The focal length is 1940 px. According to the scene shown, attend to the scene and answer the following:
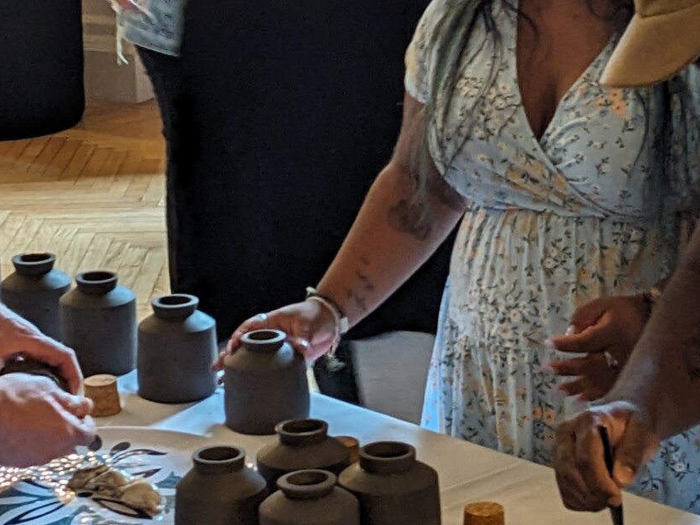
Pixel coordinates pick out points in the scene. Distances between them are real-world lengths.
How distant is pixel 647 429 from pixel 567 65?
24.6 inches

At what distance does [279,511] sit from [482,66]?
759 mm

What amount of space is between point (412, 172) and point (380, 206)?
0.06 metres

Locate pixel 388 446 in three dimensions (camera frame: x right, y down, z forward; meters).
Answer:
(0.04, 0.18, 1.92)

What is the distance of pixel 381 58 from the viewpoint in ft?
10.1

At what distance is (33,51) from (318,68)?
12.7 feet

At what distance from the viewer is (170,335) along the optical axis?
235cm

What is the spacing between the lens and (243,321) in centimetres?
317

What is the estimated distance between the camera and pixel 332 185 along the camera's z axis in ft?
10.3

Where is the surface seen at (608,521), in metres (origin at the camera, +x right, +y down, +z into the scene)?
(0.26, 0.26, 1.96)

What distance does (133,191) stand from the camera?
6191mm

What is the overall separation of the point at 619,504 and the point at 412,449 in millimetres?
240

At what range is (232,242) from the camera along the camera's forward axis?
322cm

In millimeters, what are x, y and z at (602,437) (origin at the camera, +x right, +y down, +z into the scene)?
(234, 162, 1804)

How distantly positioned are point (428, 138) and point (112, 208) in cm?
369

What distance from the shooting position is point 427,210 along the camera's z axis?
8.12 ft

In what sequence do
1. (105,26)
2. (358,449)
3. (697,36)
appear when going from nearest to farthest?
(697,36) → (358,449) → (105,26)

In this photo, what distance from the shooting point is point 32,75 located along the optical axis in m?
6.81

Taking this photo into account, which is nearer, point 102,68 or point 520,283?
point 520,283

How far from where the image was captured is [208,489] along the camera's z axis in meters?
1.87

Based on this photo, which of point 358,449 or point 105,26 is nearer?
point 358,449

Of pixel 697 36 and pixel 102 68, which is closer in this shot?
pixel 697 36

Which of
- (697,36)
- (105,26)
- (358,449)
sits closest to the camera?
(697,36)
